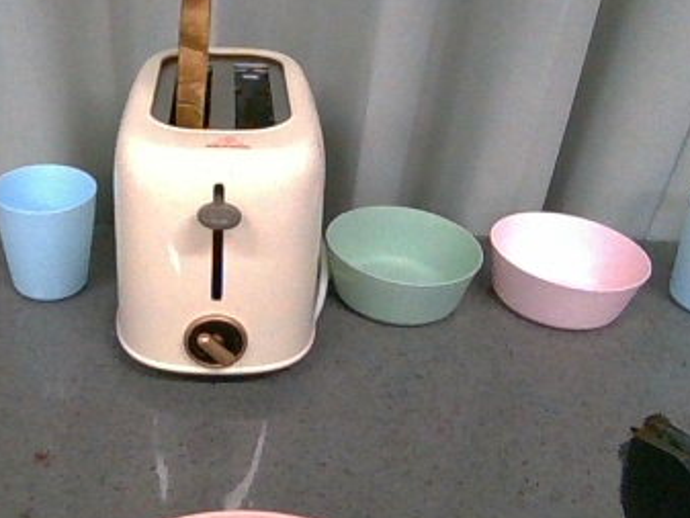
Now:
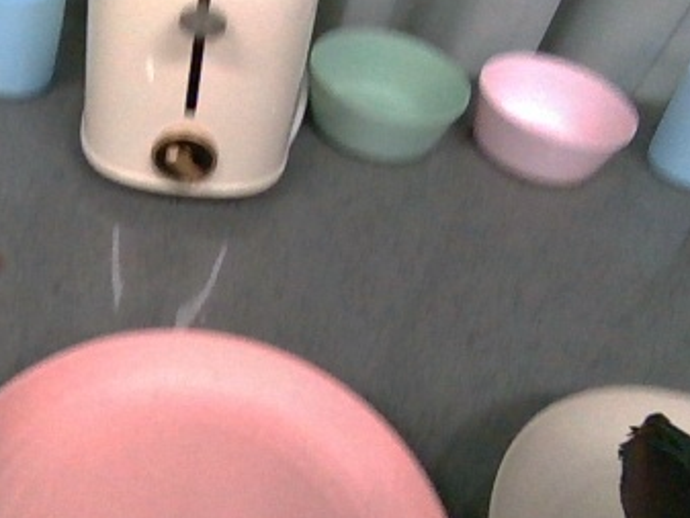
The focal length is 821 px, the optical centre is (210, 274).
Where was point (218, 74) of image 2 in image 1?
[239, 263]
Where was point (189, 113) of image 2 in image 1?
[216, 301]
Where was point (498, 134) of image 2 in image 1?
[518, 289]
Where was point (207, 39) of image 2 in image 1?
[225, 233]
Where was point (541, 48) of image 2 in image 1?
[546, 205]
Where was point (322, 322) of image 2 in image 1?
[366, 490]
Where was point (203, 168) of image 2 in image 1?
[234, 351]
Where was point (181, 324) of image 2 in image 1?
[229, 505]
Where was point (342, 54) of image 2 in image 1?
[356, 230]
